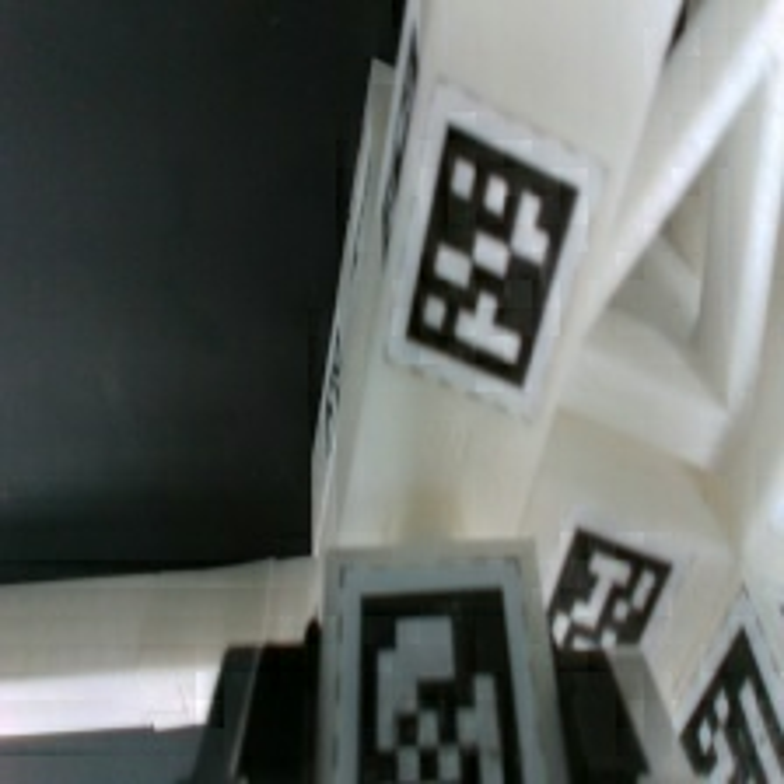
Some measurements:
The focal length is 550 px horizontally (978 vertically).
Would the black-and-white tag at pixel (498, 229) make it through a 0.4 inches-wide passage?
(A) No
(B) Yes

(A) No

